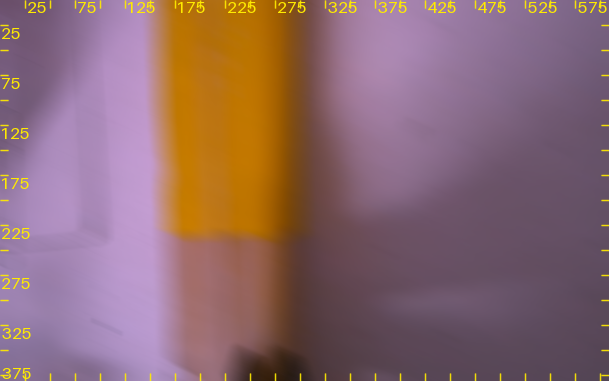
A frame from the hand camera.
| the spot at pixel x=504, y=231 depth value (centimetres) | 8.5 |
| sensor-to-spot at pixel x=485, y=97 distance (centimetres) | 8.5 |
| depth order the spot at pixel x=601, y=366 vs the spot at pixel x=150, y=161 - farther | spot at pixel x=150, y=161 |
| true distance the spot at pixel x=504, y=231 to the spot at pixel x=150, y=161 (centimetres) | 17.3 |
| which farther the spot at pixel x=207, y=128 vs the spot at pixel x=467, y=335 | spot at pixel x=207, y=128 |
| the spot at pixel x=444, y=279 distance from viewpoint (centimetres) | 9.3 |
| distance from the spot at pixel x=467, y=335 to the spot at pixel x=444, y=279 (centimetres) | 1.4 |
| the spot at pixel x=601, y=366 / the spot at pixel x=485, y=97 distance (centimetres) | 6.0 |
